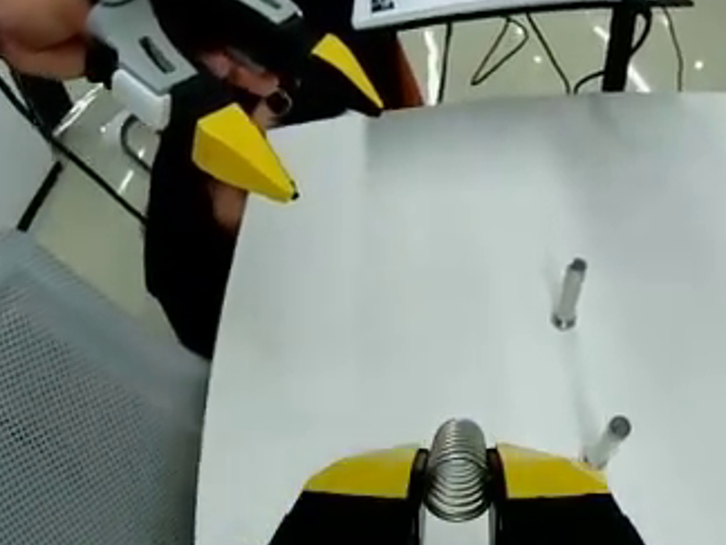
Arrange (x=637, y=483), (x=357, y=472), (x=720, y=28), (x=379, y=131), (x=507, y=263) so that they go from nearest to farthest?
(x=357, y=472)
(x=637, y=483)
(x=507, y=263)
(x=379, y=131)
(x=720, y=28)

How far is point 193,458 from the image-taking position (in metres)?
0.296

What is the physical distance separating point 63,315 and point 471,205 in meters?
0.304

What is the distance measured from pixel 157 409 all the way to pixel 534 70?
211.0cm

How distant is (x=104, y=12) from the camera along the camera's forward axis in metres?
0.170

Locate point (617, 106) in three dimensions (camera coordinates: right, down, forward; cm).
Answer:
(25.8, -17.2, 41.7)

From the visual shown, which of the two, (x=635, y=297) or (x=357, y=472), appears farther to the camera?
(x=635, y=297)

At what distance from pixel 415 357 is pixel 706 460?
19.2 cm

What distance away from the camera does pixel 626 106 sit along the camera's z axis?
0.416 m

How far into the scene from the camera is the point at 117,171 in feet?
6.510

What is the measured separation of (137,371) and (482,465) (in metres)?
0.252

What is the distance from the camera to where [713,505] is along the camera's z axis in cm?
18.8

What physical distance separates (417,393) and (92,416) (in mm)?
203

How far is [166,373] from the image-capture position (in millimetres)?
300

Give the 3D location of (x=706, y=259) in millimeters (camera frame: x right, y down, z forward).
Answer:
(255, -7, 288)

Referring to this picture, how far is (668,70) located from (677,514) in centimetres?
232.2

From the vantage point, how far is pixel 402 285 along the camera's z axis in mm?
330

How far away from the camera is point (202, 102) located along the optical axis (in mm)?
179

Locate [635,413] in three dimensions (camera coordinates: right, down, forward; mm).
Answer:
(156, 86, 237)

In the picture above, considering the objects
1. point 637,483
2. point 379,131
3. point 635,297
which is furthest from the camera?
point 379,131

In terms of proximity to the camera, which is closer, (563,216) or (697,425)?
(697,425)

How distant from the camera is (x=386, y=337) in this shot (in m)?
0.307

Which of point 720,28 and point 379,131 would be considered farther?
point 720,28
